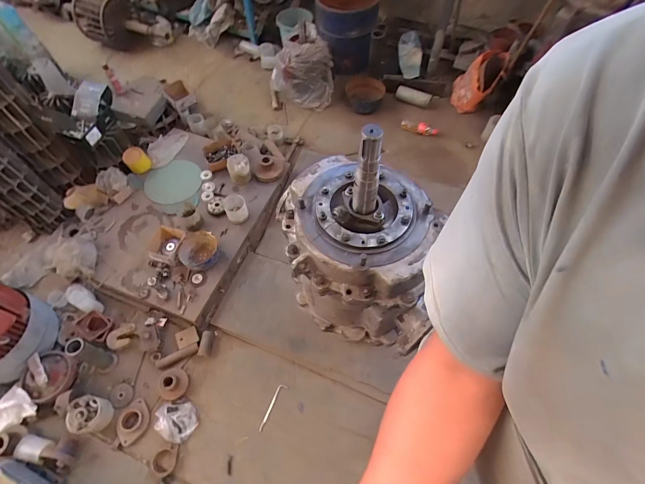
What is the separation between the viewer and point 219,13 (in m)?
2.416

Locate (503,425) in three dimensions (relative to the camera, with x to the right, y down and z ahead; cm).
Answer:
(19.8, 20.0, 37.6)

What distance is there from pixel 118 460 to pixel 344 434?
82.2 cm

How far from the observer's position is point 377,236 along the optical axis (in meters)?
0.837

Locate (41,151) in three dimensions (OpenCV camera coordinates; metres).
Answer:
(-1.295, -0.416, 1.589)

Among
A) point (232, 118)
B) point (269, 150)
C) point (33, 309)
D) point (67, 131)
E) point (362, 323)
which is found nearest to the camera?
point (362, 323)

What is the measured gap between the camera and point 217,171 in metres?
1.792

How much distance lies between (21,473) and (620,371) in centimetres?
164.2

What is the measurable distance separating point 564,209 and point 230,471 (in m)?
1.400

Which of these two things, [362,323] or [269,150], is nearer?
[362,323]

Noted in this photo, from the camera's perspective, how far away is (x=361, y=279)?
2.781 feet

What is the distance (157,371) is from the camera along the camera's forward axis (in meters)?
1.376

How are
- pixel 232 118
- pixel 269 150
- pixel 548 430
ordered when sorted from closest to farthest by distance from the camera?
pixel 548 430 → pixel 269 150 → pixel 232 118

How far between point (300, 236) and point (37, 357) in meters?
1.197

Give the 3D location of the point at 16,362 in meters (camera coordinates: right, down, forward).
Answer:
(-1.198, 0.470, 1.348)

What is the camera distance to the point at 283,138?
2.074 meters

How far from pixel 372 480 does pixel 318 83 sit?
90.50 inches

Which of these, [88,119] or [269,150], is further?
[269,150]

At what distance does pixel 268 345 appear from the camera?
1432 mm

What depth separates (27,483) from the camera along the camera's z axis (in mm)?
1116

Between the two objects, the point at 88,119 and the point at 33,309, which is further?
the point at 88,119

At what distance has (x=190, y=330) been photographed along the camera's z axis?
4.817ft

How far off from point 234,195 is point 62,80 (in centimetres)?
115.4
